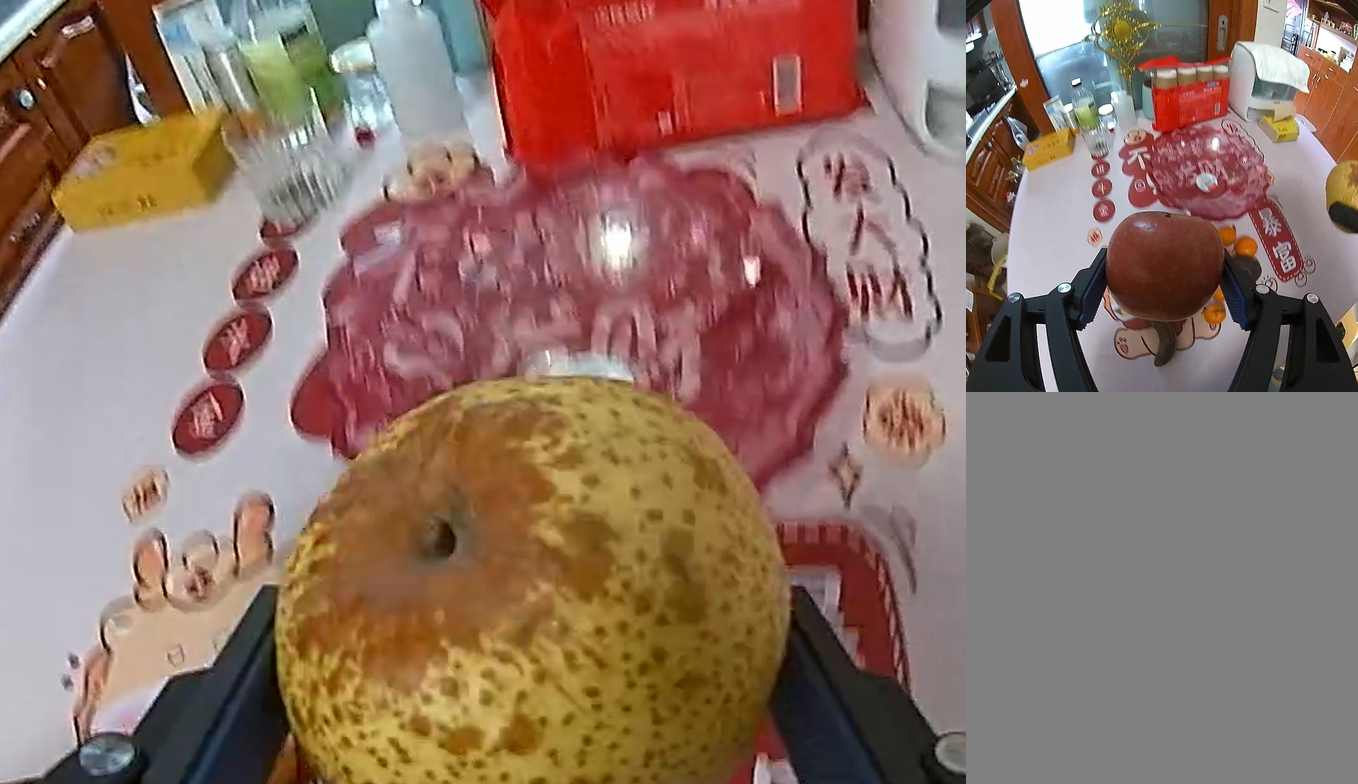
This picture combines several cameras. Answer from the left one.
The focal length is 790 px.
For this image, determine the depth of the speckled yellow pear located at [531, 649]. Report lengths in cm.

7.5

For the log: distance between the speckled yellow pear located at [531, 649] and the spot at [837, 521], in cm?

34.5

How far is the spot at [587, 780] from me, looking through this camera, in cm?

7.4

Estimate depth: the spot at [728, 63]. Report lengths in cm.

51.4

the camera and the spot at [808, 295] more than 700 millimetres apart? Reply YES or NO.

NO

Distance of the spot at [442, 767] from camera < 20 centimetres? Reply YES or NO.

YES

